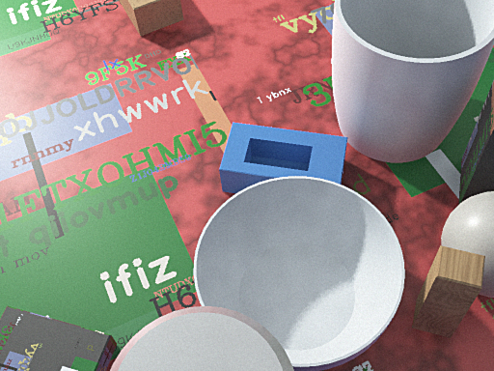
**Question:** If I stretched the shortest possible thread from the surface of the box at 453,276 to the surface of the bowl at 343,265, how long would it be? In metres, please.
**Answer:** 0.011 m

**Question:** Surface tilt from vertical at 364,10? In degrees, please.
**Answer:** 2 deg

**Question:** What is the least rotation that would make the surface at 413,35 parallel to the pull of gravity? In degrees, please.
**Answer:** 6 deg

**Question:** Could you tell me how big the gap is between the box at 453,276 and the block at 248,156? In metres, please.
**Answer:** 0.072 m

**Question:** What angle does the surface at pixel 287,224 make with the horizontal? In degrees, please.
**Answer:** 48 deg

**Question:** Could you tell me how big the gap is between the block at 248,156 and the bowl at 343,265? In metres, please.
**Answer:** 0.010 m

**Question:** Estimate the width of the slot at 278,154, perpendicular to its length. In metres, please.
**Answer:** 0.019 m

